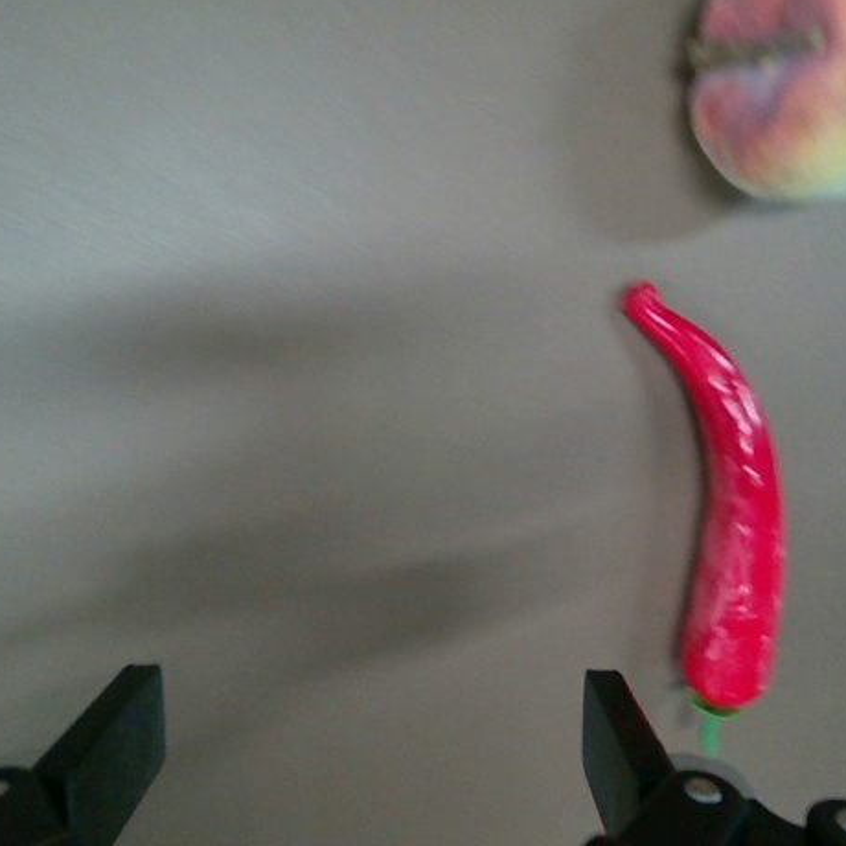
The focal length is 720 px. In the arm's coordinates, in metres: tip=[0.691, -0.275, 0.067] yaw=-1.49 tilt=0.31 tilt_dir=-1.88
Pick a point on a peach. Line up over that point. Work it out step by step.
Peach: at (845, 74)
Going straight down, the gripper lands at: (324, 558)
Gap right in the image ~ 0.133 m
Gap up in the image ~ 0.141 m
Image right, in the arm's axes = (cos(yaw), sin(yaw)) = (cos(-1.49), sin(-1.49)) = (0.081, -0.997)
Image up, in the arm's axes = (-sin(yaw), cos(yaw)) = (0.997, 0.081)
Move = gap right * image right + gap up * image up = 0.133 * (0.081, -0.997) + 0.141 * (0.997, 0.081) = (0.151, -0.121) m
New position = tip + move = (0.691, -0.275) + (0.151, -0.121) = (0.842, -0.396) m
Length of the move = sqrt(0.151**2 + (-0.121)**2) = 0.193 m
Lined up before the move (within 0.02 m)? 0.193 >= 0.02, so no
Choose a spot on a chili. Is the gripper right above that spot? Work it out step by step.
Chili: at (732, 515)
Going straight down, the gripper lands at: (324, 558)
Gap right in the image ~ 0.143 m
Gap up in the image ~ 0.004 m
Image right, in the arm's axes = (cos(yaw), sin(yaw)) = (cos(-1.49), sin(-1.49)) = (0.081, -0.997)
Image up, in the arm's axes = (-sin(yaw), cos(yaw)) = (0.997, 0.081)
Move = gap right * image right + gap up * image up = 0.143 * (0.081, -0.997) + 0.004 * (0.997, 0.081) = (0.016, -0.142) m
New position = tip + move = (0.691, -0.275) + (0.016, -0.142) = (0.707, -0.417) m
Length of the move = sqrt(0.016**2 + (-0.142)**2) = 0.143 m
Lined up (within 0.02 m)? 0.143 >= 0.02, so no
